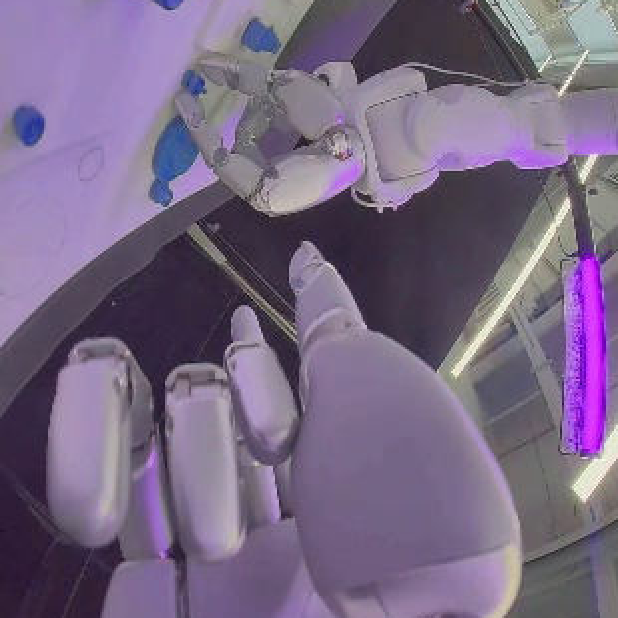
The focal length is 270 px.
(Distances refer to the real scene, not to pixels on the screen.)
dist the spot at column 541, row 306 to the spot at column 146, row 284?
3.483 metres
What's the distance between the spot at column 210, row 204 and the spot at column 383, row 264?
0.724 metres
Quick one: depth of the spot at column 453, row 264?
1.017 metres
How far is the spot at column 431, row 268 from the spot at column 551, row 483?
2.115 metres
Checking: how far is the spot at column 551, row 483 from my camera right now?
1.519 metres
is the camera less than 0.19 metres away from the spot at column 210, row 204
No
